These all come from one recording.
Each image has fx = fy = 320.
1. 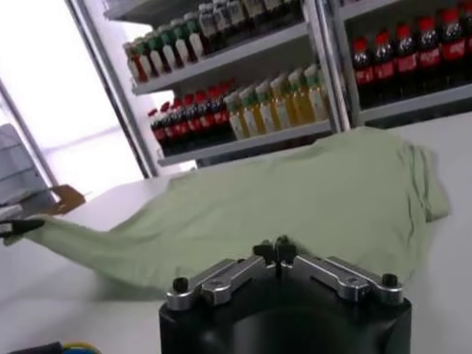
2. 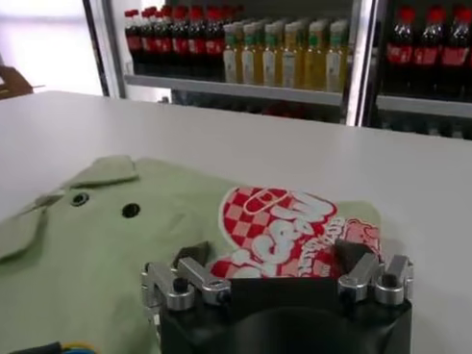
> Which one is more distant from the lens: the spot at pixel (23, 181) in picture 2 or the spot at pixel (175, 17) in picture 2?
the spot at pixel (175, 17) in picture 2
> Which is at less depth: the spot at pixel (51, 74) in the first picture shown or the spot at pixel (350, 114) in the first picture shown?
the spot at pixel (350, 114) in the first picture shown
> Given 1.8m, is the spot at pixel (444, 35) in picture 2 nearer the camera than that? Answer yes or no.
yes
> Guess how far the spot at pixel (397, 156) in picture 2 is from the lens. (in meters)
0.40m
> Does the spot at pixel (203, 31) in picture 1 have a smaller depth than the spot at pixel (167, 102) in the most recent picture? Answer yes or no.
yes
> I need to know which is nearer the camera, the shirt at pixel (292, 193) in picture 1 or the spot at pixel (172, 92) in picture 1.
the shirt at pixel (292, 193) in picture 1
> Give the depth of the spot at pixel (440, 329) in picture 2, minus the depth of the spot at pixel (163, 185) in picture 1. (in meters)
-0.66m
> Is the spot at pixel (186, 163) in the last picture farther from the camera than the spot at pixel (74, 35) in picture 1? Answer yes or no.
no
